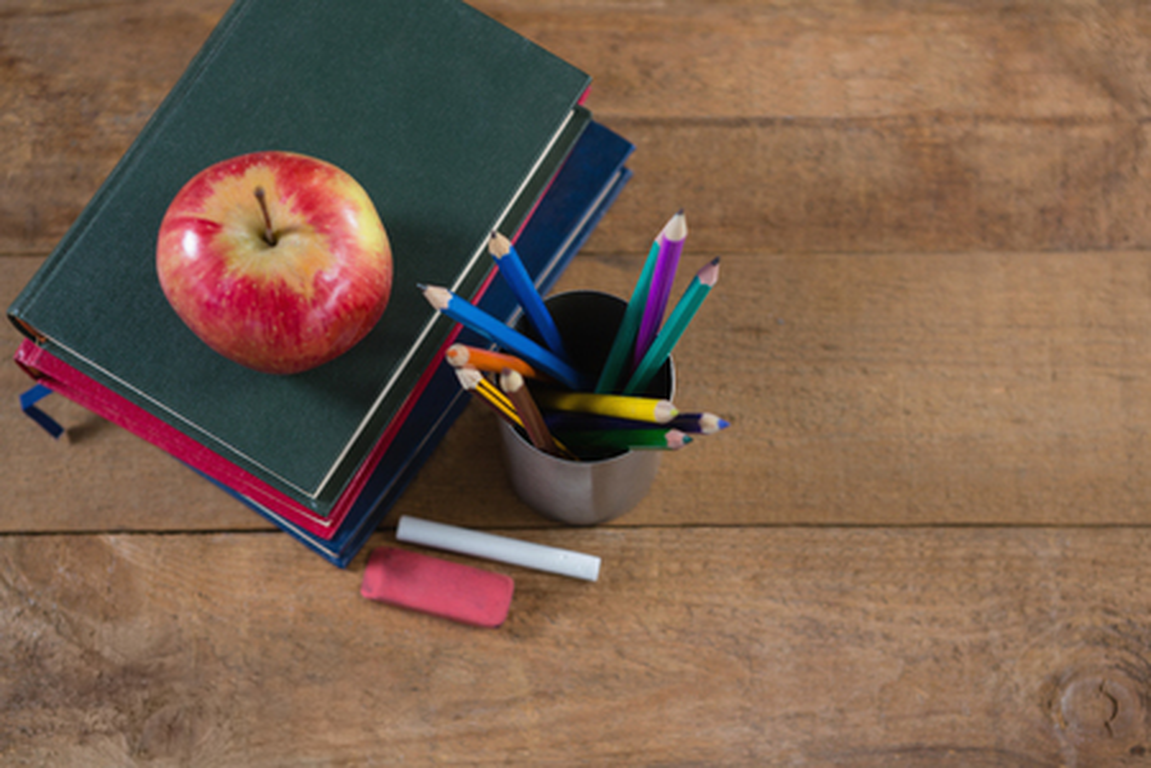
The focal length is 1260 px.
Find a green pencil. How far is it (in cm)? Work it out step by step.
Pixel: (627, 326)
Endpoints: (604, 392), (658, 239)
Size in pixels = sqrt((658 - 604)^2 + (392 - 239)^2) = 162 px
Physical size: about 5.6 cm
Depth = focal length * physical size / size in pixels = 1260 * 5.6 / 162 = 43.6 cm
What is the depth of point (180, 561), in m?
0.52
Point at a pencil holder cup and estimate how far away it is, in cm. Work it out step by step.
Pixel: (584, 477)
Endpoints: (576, 523), (592, 293)
Size in pixels = sqrt((592 - 576)^2 + (523 - 293)^2) = 231 px
Physical size: about 8.7 cm
Depth = focal length * physical size / size in pixels = 1260 * 8.7 / 231 = 47.5 cm
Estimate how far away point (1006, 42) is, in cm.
57.3
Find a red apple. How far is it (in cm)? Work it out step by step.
Pixel: (274, 259)
Endpoints: (164, 218), (387, 303)
Size in pixels = sqrt((387 - 164)^2 + (303 - 218)^2) = 239 px
Physical size: about 8.0 cm
Depth = focal length * physical size / size in pixels = 1260 * 8.0 / 239 = 42.2 cm
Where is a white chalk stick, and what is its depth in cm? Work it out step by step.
Pixel: (497, 549)
Endpoints: (397, 528), (597, 569)
Size in pixels = sqrt((597 - 397)^2 + (569 - 528)^2) = 204 px
Physical size: about 8.3 cm
Depth = focal length * physical size / size in pixels = 1260 * 8.3 / 204 = 51.3 cm
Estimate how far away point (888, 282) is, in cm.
54.6
